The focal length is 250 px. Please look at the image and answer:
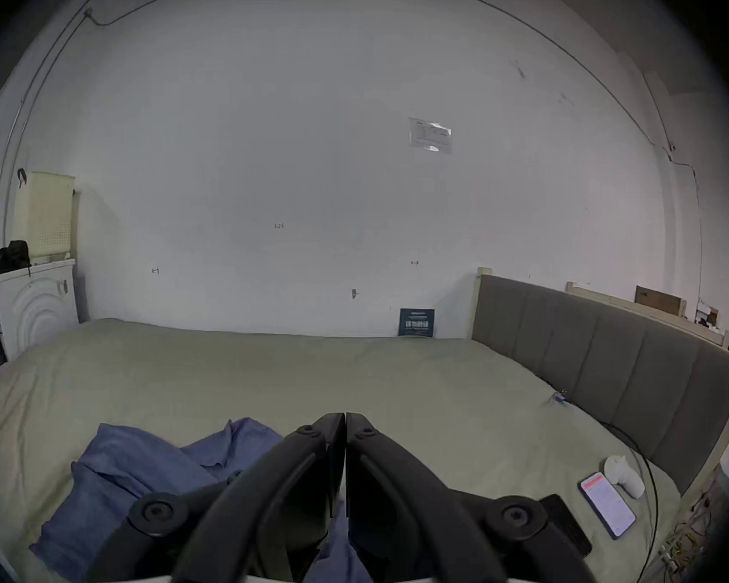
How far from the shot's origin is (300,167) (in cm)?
95.3

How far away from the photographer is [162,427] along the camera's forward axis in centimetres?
33.3

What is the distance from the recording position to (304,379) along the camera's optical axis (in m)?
0.640

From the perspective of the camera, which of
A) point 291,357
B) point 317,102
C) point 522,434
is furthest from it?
point 317,102

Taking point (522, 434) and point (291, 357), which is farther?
point (291, 357)

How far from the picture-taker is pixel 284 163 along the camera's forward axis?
3.074 feet

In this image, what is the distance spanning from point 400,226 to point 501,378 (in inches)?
28.98

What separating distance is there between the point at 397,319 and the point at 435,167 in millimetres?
746

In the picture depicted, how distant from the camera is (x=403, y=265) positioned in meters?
1.104

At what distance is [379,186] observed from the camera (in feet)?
3.374

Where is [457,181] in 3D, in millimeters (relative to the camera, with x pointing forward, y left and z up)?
(1084, -455, 537)

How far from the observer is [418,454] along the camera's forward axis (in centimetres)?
38.7

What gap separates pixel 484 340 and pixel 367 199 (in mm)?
788

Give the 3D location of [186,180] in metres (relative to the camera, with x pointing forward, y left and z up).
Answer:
(0.856, 0.791, 0.523)

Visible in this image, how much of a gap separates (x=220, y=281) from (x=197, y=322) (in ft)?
0.782

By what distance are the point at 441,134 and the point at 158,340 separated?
5.169 feet

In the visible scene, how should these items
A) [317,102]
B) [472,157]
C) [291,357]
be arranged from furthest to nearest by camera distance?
[472,157], [317,102], [291,357]

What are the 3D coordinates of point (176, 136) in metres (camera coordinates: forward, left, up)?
(0.797, 0.870, 0.765)

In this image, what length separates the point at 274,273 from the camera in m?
1.008

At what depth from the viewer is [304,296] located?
3.437ft

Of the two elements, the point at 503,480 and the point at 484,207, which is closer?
the point at 503,480

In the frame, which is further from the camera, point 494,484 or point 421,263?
point 421,263

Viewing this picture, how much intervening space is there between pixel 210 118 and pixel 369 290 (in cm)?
112.2
